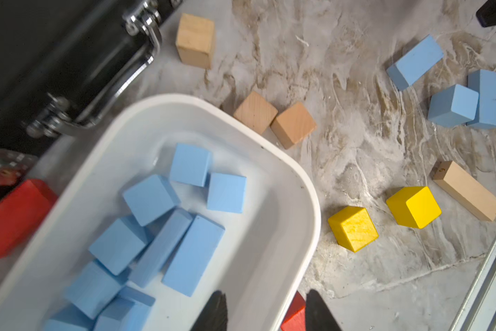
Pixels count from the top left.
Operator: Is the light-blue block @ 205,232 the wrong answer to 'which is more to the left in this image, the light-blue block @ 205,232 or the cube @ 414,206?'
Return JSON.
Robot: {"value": "no"}
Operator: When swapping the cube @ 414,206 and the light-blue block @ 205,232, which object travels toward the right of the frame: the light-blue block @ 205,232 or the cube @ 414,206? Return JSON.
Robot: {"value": "the light-blue block"}
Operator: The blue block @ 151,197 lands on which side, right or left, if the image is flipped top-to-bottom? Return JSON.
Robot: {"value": "left"}
